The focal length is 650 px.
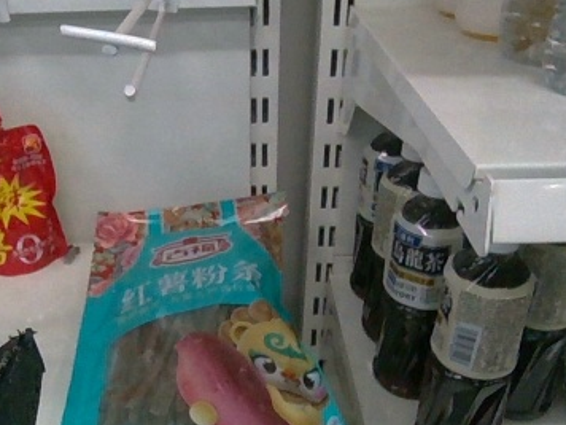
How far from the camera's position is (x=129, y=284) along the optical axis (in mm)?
577

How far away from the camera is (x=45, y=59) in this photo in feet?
1.920

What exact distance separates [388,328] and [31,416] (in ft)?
1.596

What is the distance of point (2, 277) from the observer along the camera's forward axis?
0.624 meters

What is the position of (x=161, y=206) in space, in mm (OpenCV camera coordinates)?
(-131, -7, 679)

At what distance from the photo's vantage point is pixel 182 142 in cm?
64.9

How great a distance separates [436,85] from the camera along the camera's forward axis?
0.403 metres

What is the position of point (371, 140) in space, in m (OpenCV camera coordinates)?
(0.090, -0.074, 0.669)

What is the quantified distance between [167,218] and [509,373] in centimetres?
36.4

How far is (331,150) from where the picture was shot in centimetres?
67.8

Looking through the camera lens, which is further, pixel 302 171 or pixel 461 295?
pixel 302 171

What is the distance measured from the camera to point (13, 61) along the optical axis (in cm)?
58.2

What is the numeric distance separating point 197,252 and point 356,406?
20.0 cm

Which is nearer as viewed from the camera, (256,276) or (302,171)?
(256,276)

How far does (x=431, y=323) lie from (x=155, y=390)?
0.749 ft

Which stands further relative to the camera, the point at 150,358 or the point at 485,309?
the point at 150,358

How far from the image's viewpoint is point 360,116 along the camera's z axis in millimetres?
655

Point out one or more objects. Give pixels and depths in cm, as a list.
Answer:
- teal snack bag [210,411]: 41.9 cm
